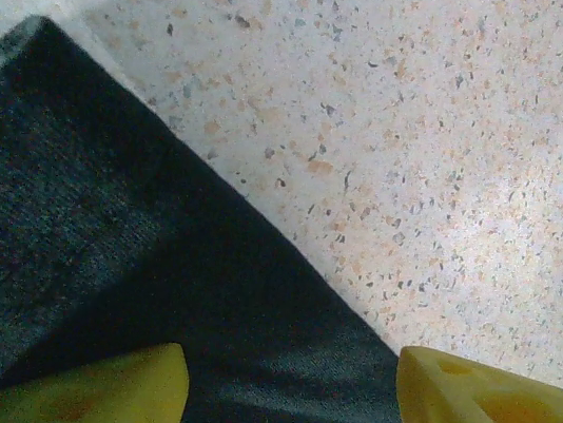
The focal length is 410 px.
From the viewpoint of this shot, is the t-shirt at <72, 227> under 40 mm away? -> No
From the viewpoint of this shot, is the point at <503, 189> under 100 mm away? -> No
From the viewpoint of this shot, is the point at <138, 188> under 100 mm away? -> Yes
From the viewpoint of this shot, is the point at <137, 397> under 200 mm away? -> Yes
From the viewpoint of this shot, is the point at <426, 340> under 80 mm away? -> No
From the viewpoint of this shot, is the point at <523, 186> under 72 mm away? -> No
